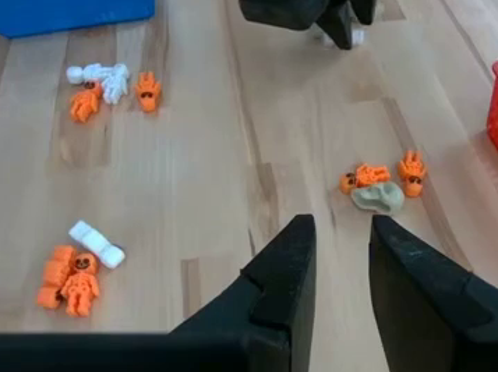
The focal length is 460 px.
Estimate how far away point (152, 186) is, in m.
0.31
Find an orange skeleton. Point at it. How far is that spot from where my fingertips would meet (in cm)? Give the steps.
Where the fingertips would meet: pixel (353, 243), depth ≈ 10.9 cm
Orange skeleton: pixel (80, 291), depth ≈ 25.3 cm
Ahead = object depth − fingertip depth = 25.3 − 10.9 = 14.4 cm
Right of the fingertips ≈ -13.8 cm
Down from the fingertips ≈ 5.2 cm
Straight-line distance = √(ahead² + right² + down²) = √(14.4² + (-13.8)² + 5.2²) = 20.6 cm
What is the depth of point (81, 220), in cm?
29.0
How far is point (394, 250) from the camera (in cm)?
8.6
